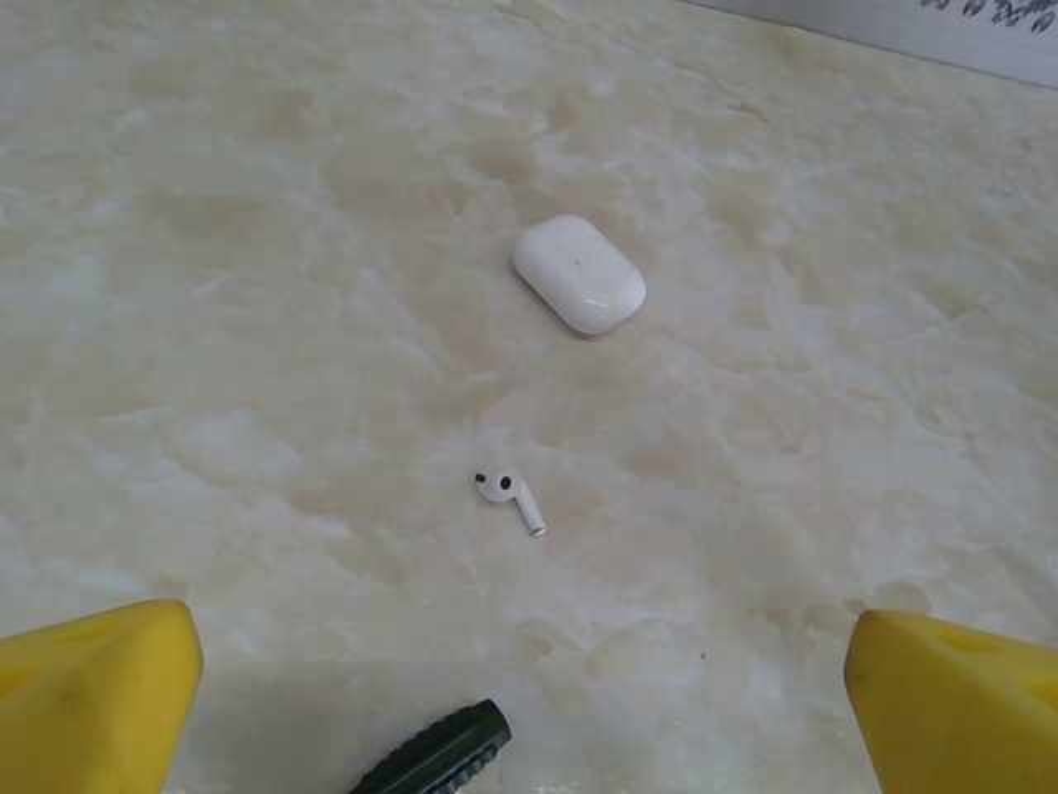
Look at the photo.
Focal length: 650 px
I need to know whether the white charging case at (586,280) is narrow enough for fingers that open to 1.4 in. Is it?

no

Assuming the white charging case at (586,280) stays put, should the rounded white earbud at (498,483) be carried down or up in the picture to reach it?

up

